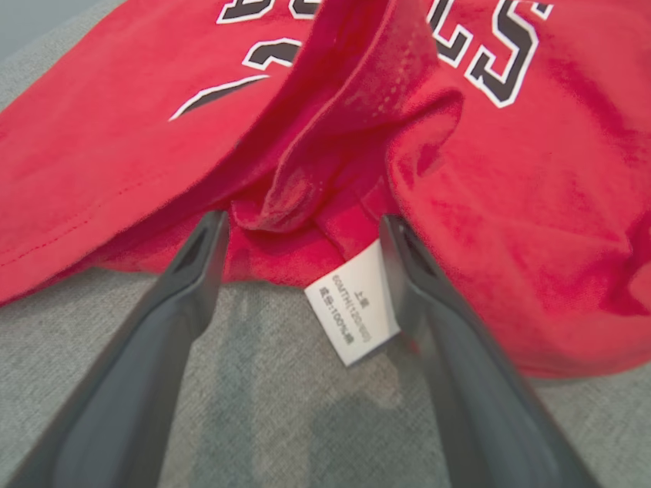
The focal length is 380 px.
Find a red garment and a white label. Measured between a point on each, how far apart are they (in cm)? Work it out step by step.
Red garment: at (550, 157), depth ≈ 13.0 cm
White label: at (347, 293), depth ≈ 10.5 cm
Difference across the image ≈ 8.7 cm
Depth difference = 13.0 - 10.5 = 2.5 cm
Total distance = √(difference across the image² + depth difference²) = √(8.7² + 2.5²) = 9.1 cm
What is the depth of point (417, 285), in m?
0.077
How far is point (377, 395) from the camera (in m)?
0.106
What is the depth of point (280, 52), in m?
0.173
